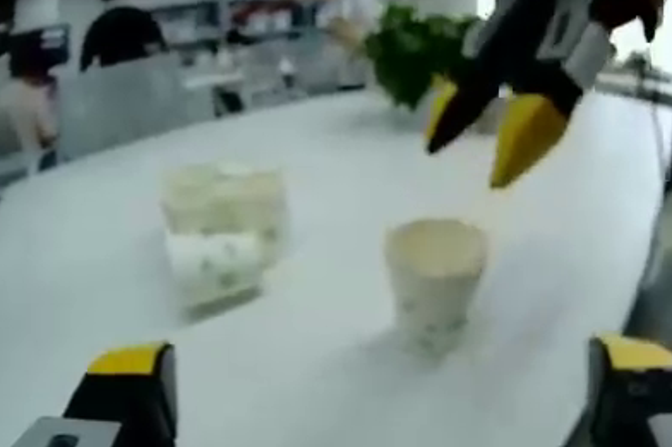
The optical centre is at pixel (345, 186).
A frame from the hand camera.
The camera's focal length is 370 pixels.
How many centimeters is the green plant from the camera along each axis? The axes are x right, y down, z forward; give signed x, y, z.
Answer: (9.3, -29.2, 75.4)
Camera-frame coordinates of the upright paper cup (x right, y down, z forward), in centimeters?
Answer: (3.8, 5.3, 21.5)
